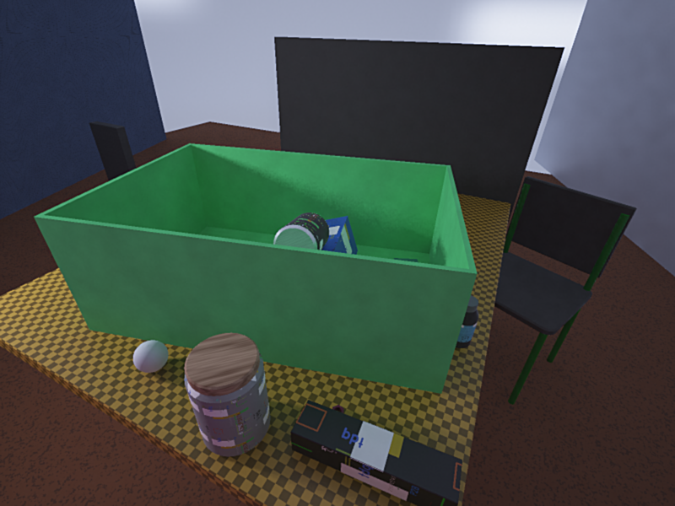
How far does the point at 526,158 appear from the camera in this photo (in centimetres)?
103.9

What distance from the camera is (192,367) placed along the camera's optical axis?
384 mm

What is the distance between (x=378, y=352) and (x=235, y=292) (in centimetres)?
22.0

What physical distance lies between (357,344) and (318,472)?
163 millimetres

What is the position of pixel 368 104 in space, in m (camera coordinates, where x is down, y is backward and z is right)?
(-0.503, -1.170, 0.104)

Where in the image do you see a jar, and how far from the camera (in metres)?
(228, 393), 0.371 metres

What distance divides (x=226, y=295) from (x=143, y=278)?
0.13 meters

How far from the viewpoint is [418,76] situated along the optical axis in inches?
41.82

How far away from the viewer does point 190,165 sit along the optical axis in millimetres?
822

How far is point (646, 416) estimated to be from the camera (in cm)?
150.9

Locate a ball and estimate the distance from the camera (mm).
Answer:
(150, 356), 511 mm

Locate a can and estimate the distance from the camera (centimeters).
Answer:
(305, 232), 55.1 centimeters

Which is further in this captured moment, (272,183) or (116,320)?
(272,183)

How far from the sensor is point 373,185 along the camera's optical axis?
0.78m

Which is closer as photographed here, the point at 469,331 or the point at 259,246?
the point at 259,246

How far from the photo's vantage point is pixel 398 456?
398mm

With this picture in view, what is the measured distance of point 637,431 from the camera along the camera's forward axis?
1.45 metres

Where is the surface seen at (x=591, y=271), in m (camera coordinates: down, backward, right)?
(0.080, -1.465, 1.074)

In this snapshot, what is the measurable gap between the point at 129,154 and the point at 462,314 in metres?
2.15

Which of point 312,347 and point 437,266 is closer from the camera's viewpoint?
point 437,266

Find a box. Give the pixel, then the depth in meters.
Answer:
(377, 456), 0.397 meters
